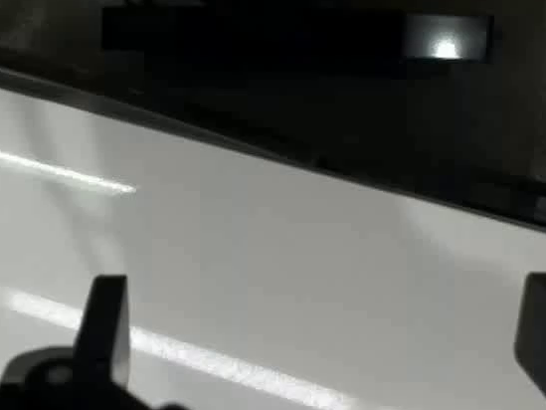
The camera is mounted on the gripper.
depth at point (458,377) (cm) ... 46
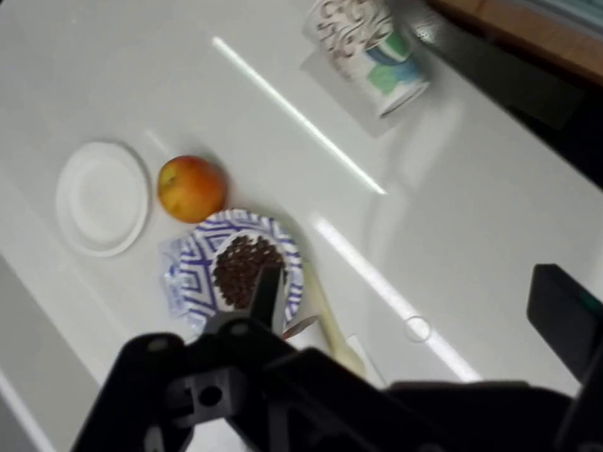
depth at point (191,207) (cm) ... 51
